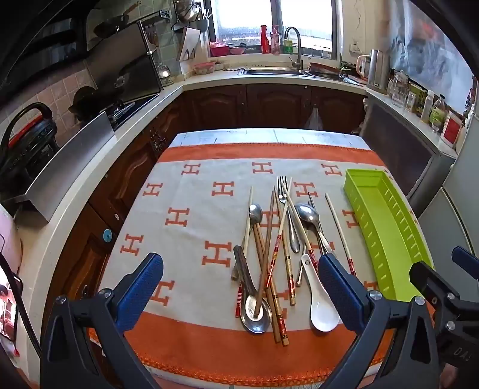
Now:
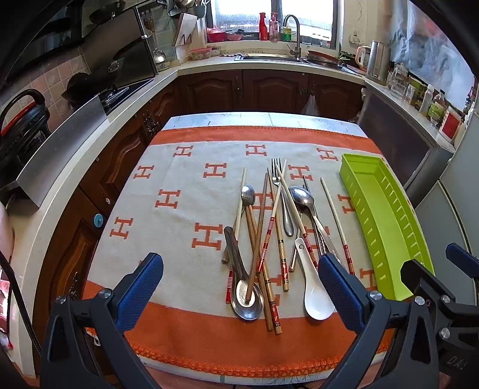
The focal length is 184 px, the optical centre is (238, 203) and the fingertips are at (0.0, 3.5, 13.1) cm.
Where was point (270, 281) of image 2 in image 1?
[278, 296]
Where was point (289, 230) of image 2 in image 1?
[295, 246]
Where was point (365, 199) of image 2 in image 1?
[368, 213]
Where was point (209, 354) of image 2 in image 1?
[219, 365]
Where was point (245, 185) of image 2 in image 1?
[253, 204]
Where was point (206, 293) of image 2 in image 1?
[216, 308]
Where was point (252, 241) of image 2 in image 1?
[260, 258]
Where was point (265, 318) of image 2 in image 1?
[273, 330]
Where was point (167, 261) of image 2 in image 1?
[178, 277]
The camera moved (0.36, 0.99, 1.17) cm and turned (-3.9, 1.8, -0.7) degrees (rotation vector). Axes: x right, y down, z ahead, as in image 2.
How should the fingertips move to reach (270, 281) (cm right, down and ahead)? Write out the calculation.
Match in image 1: (278, 296)
Lens distortion: too large to triangulate
Estimated depth ≈ 23.5 cm
Right of the camera ≈ 4.4 cm
Down from the camera ≈ 10.8 cm
Offset = (right, down, depth) - fingertips = (4.4, 10.8, 23.5) - (0.0, 3.5, 13.1) = (4.4, 7.3, 10.4) cm
Between the fingers? no
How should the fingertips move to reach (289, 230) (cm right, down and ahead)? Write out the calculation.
Match in image 1: (295, 246)
Lens distortion: small
Corrected for the turn = (295, 246) rotated by (3.9, -1.8, 0.7) degrees = (288, 233)
Disparity in y = 233 - 230 = 3 px, too small to triangulate
Estimated depth ≈ 28.1 cm
Right of the camera ≈ 8.0 cm
Down from the camera ≈ 4.3 cm
Offset = (right, down, depth) - fingertips = (8.0, 4.3, 28.1) - (0.0, 3.5, 13.1) = (8.0, 0.8, 15.0) cm
Between the fingers? no
